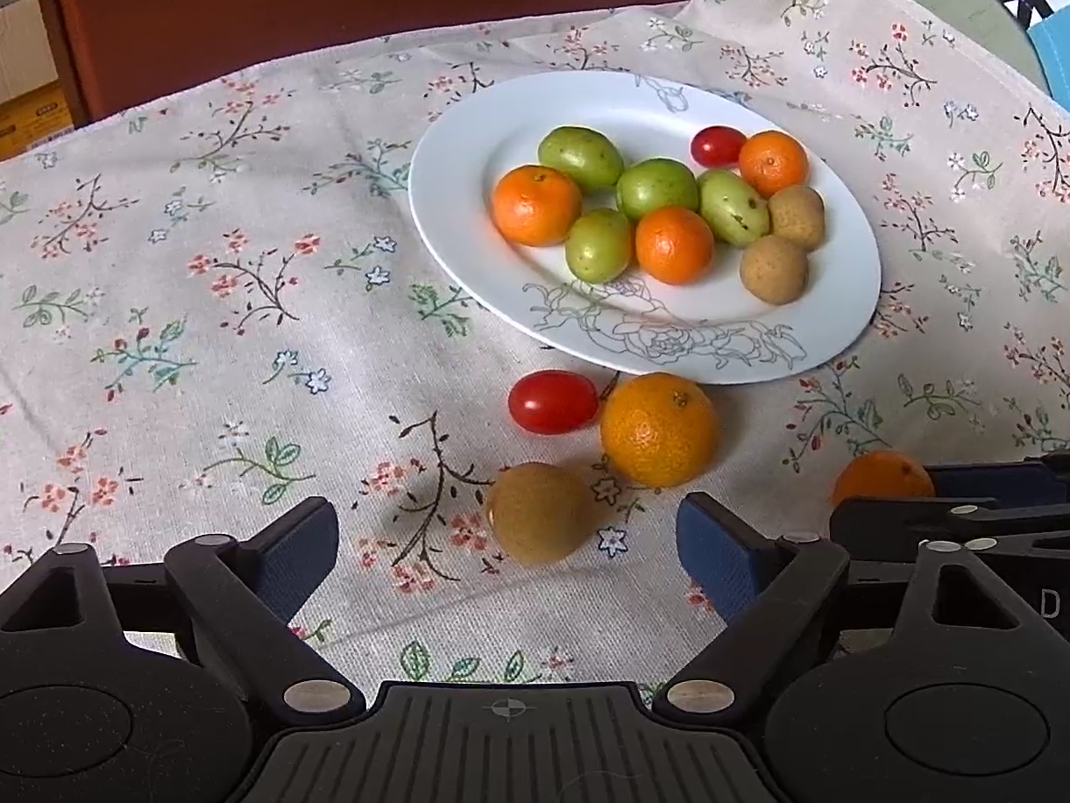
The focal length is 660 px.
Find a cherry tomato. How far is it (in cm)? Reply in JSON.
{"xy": [554, 401], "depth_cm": 19.4}
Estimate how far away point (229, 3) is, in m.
0.285
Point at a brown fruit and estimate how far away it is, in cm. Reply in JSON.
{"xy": [540, 512], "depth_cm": 16.1}
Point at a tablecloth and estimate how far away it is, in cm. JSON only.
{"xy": [115, 313], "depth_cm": 21.8}
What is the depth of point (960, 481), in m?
0.162
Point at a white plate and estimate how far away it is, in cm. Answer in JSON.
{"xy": [457, 180], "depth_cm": 26.1}
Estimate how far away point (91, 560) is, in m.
0.083
